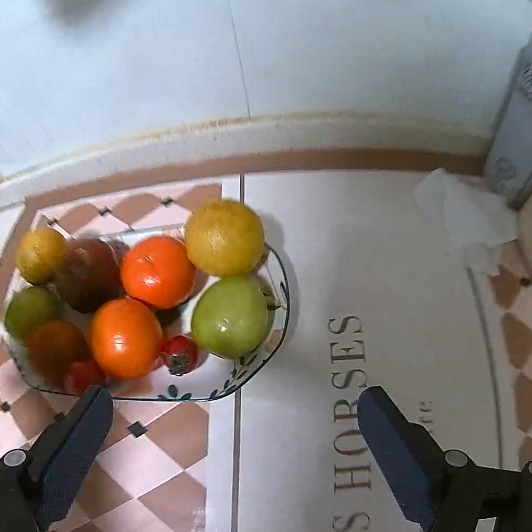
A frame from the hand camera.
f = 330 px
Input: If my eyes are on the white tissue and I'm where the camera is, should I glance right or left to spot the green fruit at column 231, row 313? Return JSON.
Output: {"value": "left"}
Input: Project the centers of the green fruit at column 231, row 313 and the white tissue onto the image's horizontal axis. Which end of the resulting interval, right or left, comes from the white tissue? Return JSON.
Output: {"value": "right"}
